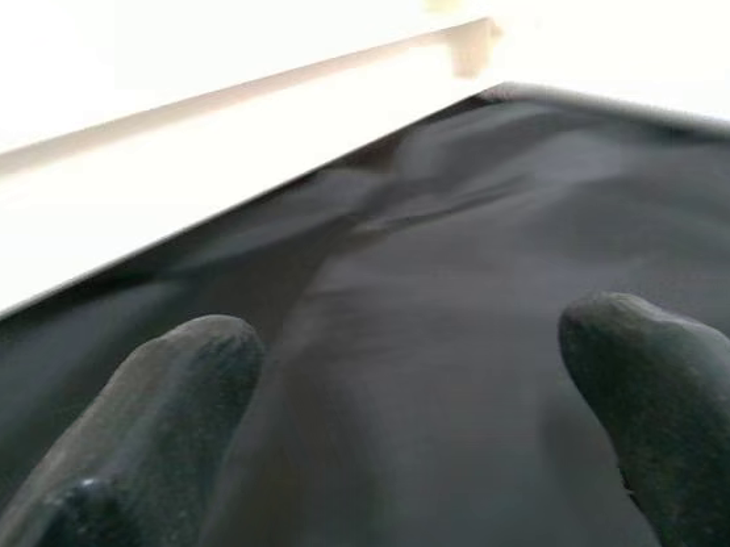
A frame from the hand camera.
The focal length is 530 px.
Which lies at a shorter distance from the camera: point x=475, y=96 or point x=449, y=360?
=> Point x=449, y=360
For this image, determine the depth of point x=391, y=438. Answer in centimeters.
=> About 15.7cm
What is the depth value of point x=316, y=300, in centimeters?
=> About 22.0cm
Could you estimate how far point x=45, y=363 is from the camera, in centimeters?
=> About 19.2cm
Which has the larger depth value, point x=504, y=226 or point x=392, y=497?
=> Point x=504, y=226
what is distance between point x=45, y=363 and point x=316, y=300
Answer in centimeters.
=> About 10.2cm
